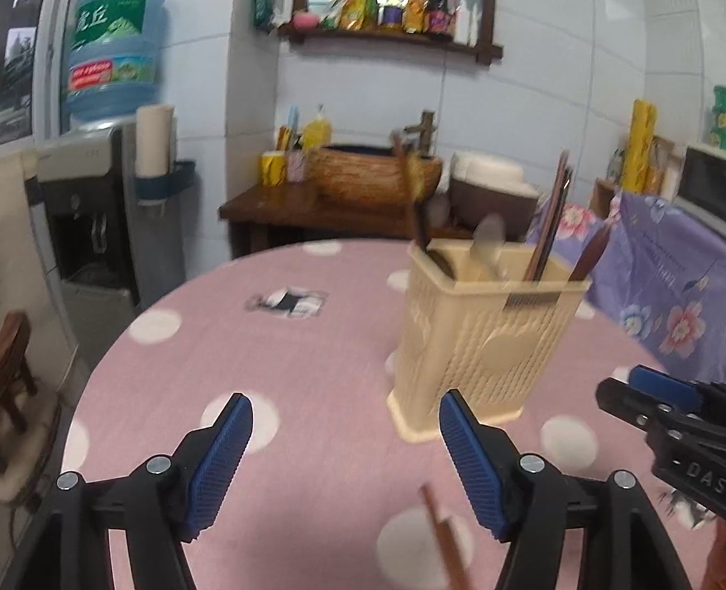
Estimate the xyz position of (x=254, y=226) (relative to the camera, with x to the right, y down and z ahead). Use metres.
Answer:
(-0.283, -0.182, 0.858)

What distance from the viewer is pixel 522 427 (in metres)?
0.293

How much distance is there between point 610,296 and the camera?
2.422 feet

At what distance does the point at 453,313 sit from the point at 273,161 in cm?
98.6

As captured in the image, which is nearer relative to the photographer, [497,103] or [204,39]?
[204,39]

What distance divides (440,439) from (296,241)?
0.769 metres

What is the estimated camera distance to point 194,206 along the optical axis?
2.894ft

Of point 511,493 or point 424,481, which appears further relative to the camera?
point 424,481

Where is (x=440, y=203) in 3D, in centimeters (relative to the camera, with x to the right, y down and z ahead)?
(23.6, -27.9, 100.0)

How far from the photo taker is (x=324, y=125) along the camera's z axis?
106.6 cm

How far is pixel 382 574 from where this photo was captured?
0.556ft

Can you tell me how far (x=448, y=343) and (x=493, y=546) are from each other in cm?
15.9

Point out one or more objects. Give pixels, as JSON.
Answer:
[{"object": "water dispenser", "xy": [89, 223]}, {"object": "microwave", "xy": [725, 195]}]

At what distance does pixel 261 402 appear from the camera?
29.4 cm

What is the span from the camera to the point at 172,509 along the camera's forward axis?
0.188 feet

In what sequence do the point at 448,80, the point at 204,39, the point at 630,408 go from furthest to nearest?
1. the point at 448,80
2. the point at 204,39
3. the point at 630,408

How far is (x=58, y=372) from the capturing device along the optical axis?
71.5cm

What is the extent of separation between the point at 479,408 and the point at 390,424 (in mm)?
81
